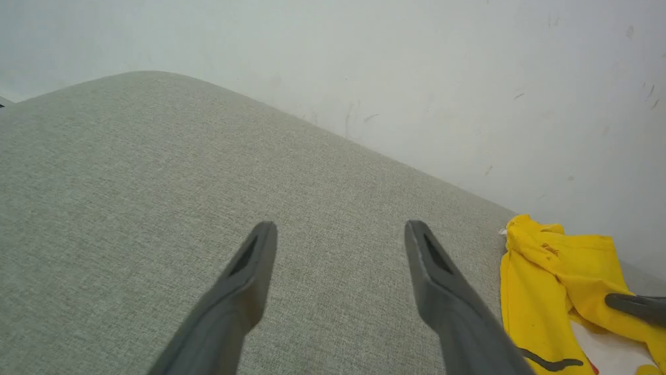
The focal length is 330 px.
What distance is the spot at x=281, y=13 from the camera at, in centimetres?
52.9 centimetres

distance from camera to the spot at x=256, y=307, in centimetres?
8.6 centimetres

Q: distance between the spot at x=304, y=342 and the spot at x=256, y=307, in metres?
0.118 metres

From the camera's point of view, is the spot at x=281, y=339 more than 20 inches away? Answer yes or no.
no

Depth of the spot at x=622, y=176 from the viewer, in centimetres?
50.0 centimetres

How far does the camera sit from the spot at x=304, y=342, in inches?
7.5 inches

